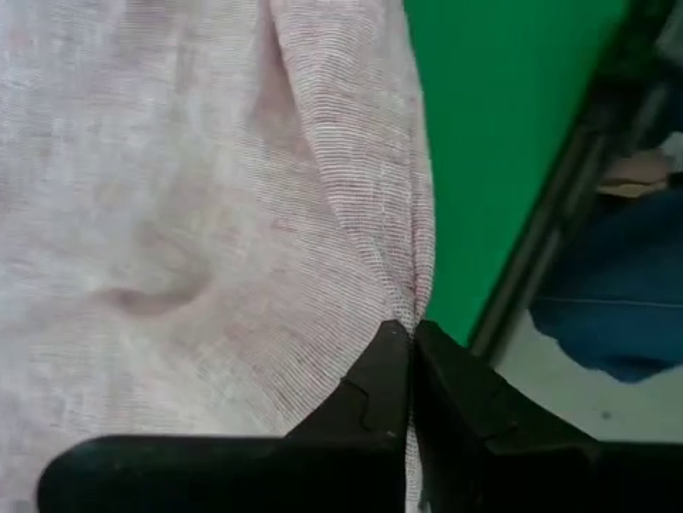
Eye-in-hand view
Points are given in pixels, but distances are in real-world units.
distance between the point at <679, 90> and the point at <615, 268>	232 millimeters.
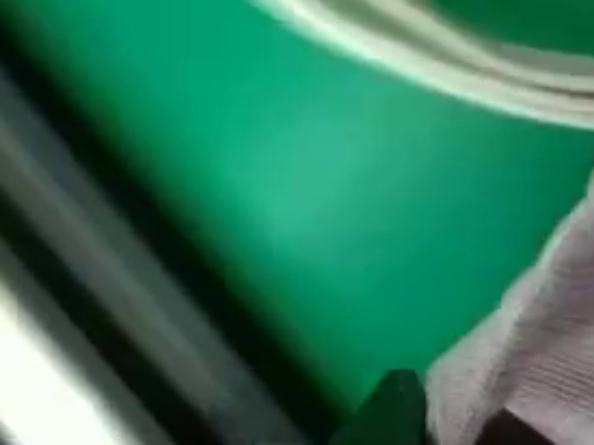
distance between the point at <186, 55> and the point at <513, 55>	75 millimeters.
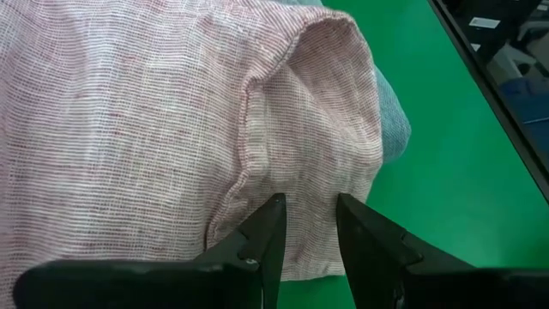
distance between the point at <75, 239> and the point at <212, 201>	41 millimeters.
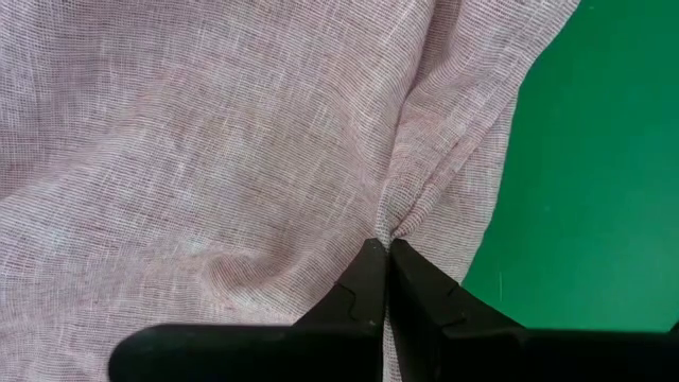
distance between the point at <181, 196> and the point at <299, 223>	44 millimeters.
